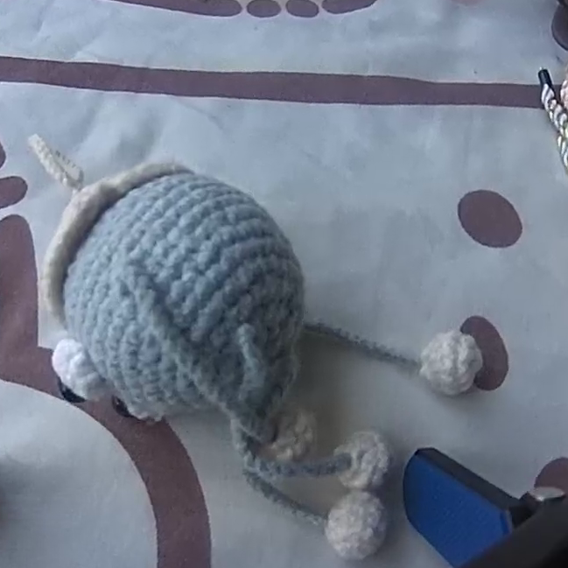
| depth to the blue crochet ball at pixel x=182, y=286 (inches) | 4.6 |
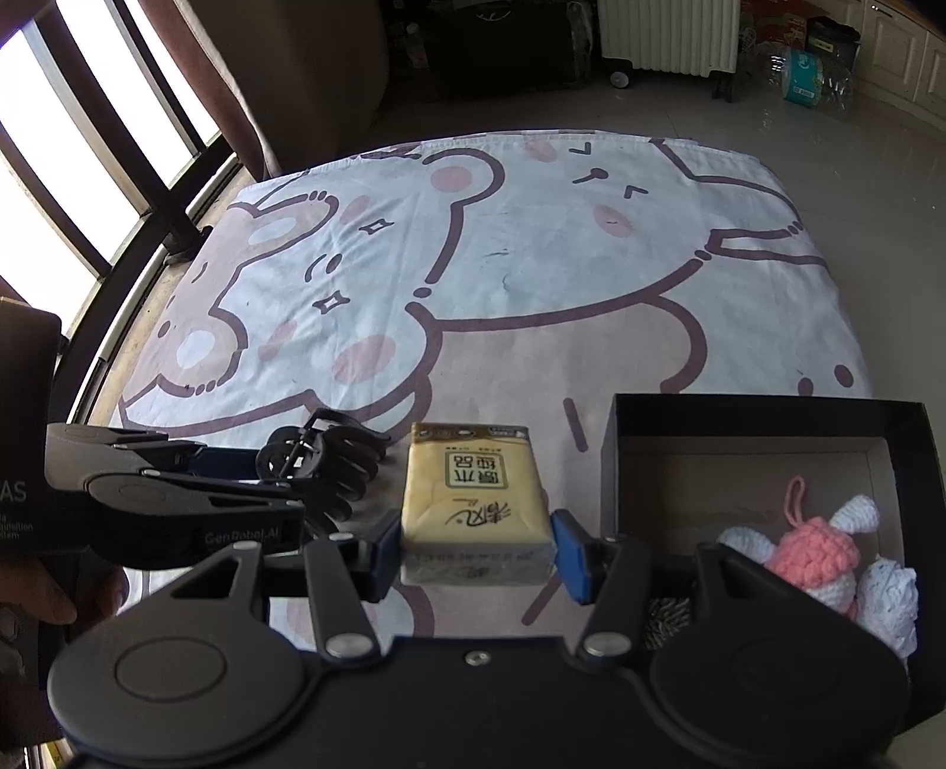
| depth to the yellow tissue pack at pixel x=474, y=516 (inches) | 5.1 |
